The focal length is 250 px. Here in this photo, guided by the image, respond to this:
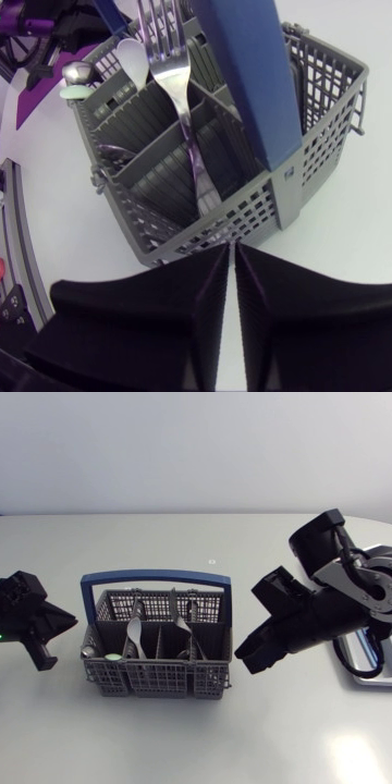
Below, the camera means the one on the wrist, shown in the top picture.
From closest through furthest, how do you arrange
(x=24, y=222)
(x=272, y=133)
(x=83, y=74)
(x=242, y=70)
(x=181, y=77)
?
(x=242, y=70), (x=272, y=133), (x=181, y=77), (x=83, y=74), (x=24, y=222)

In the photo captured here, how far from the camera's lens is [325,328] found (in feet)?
0.117

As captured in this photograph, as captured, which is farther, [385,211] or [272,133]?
[385,211]

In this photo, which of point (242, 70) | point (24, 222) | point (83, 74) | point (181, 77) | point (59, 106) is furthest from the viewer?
point (59, 106)

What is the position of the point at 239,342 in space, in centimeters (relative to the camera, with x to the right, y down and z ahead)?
(3.1, 12.3, 17.9)

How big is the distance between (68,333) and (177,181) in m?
0.129

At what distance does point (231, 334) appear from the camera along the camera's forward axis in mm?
184

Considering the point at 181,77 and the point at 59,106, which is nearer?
the point at 181,77

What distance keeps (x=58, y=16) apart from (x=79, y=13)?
2.7 cm

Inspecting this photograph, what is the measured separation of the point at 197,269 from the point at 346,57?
132 millimetres

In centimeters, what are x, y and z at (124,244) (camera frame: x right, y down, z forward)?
(-7.7, 5.1, 25.4)

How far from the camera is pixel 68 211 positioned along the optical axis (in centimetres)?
30.6

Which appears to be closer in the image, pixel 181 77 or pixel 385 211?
pixel 181 77

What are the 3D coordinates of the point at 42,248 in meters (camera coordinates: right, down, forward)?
(-0.229, 0.078, 0.308)

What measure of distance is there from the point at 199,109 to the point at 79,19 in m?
0.209

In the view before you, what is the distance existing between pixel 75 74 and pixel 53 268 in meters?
0.242

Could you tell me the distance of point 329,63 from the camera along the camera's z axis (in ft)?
0.385

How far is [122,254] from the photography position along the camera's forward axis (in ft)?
0.823

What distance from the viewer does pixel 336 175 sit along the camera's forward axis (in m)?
0.195

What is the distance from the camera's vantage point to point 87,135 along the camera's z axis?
149 millimetres

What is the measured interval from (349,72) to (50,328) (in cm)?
16.6

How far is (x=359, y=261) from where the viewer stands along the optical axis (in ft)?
0.537

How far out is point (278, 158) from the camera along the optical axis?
0.091 m
